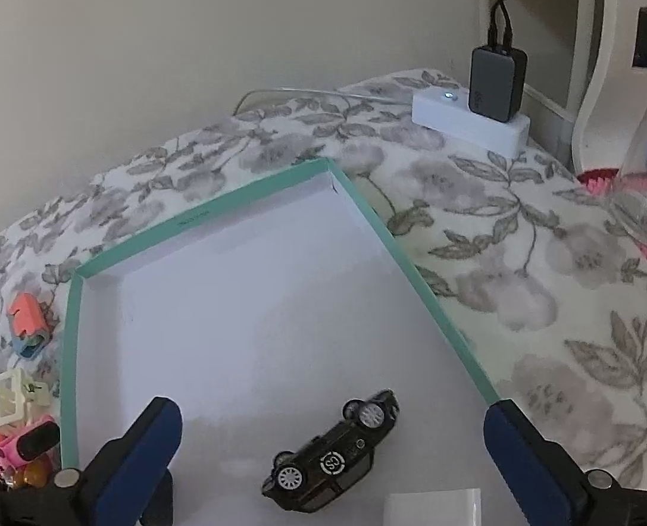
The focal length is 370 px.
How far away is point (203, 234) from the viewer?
28.2 cm

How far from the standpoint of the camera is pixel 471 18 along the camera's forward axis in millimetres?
426

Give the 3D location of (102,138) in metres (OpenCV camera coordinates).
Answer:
(-0.303, -0.178, 0.419)

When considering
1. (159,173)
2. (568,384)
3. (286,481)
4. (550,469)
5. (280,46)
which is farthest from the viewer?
(280,46)

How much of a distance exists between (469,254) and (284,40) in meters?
0.364

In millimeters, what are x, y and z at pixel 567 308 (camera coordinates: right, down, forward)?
(153, 26, 192)

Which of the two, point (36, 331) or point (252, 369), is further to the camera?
point (36, 331)

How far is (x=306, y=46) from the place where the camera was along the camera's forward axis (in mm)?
421

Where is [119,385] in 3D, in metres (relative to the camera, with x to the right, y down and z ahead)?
(-0.137, 0.079, 0.209)

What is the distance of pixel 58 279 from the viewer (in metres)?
0.294

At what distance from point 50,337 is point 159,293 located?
4.87 inches

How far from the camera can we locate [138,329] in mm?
236

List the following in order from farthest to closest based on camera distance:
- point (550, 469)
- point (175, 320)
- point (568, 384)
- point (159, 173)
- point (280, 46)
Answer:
point (280, 46), point (159, 173), point (175, 320), point (568, 384), point (550, 469)

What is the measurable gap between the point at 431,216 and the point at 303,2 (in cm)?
33.6

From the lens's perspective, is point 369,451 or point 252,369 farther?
point 252,369

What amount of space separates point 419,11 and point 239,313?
466 millimetres

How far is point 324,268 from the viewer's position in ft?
0.792

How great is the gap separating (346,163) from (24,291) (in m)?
0.365

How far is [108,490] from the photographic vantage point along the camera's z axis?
0.058 metres

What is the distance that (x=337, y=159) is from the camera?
0.326 m

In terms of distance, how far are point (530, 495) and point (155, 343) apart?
230 millimetres

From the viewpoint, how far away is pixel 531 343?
183 millimetres

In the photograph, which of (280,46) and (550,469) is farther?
(280,46)
